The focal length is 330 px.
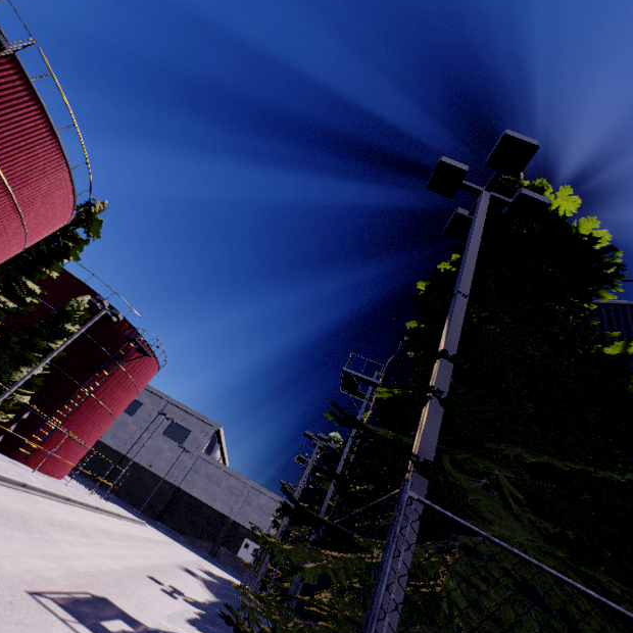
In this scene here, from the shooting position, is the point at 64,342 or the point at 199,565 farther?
the point at 199,565

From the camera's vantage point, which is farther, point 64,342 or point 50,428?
point 50,428

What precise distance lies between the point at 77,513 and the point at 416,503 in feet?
75.2

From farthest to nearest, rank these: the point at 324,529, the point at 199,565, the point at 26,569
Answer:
the point at 199,565
the point at 26,569
the point at 324,529

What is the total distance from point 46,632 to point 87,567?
5.86m

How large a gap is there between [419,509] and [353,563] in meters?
2.00

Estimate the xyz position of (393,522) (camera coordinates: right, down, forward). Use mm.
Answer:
(567, 1512, 2403)

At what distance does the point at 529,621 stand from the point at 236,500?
5594 cm

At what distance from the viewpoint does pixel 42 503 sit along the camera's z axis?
50.2ft

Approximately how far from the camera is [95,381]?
27.2 metres

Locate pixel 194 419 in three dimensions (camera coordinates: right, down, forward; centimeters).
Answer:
(-2128, 1792, 5686)

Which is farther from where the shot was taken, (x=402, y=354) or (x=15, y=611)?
(x=402, y=354)

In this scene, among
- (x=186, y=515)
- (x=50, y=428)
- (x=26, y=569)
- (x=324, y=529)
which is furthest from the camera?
(x=186, y=515)

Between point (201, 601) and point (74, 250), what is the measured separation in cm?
2342

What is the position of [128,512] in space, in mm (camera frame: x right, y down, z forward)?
(-24840, 25803, 42934)

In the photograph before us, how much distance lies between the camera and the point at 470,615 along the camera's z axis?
323 cm

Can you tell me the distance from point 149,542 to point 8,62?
2926cm

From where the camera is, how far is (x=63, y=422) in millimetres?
25533

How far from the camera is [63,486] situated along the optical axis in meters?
25.5

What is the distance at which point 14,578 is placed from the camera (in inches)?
265

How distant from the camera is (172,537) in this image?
4344cm

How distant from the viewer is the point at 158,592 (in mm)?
12265

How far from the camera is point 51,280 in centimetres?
2604
